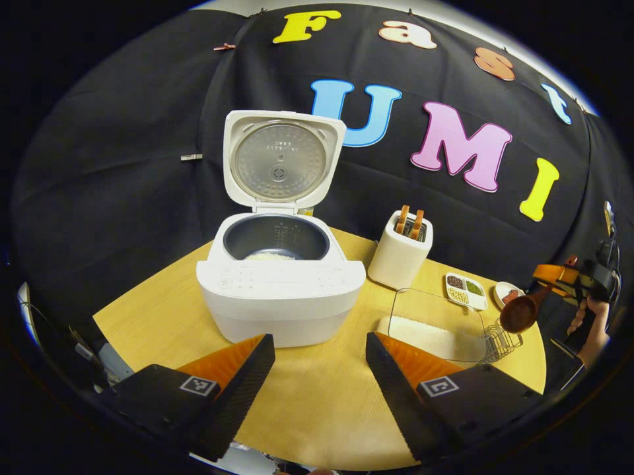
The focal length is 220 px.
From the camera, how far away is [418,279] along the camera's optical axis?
0.566 meters

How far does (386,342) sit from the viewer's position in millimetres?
122

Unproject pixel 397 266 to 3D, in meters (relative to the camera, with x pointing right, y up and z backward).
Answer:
(0.193, -0.080, -0.478)

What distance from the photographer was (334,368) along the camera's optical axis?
302 millimetres

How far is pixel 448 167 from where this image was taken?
58.1 centimetres

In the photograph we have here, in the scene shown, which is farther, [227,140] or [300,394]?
[227,140]

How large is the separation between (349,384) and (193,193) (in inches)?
40.45

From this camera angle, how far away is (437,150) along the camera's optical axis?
22.56 inches

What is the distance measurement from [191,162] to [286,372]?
3.182ft

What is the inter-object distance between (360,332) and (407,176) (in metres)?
0.573

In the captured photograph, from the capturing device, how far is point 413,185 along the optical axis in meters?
0.654

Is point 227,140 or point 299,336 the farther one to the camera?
point 227,140

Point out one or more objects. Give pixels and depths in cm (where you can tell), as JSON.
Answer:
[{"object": "wooden table", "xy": [158, 324], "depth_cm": 30.0}, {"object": "wire chopstick holder", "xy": [504, 339]}, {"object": "white toaster", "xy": [400, 250], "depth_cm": 45.7}, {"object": "rice cooker", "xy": [281, 290], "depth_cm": 22.9}]

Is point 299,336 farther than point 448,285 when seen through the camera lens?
No

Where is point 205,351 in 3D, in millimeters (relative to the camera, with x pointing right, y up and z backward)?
(-200, -230, -284)

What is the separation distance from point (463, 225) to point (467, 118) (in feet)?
1.468

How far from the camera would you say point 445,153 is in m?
0.567

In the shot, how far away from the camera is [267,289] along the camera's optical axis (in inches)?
8.93
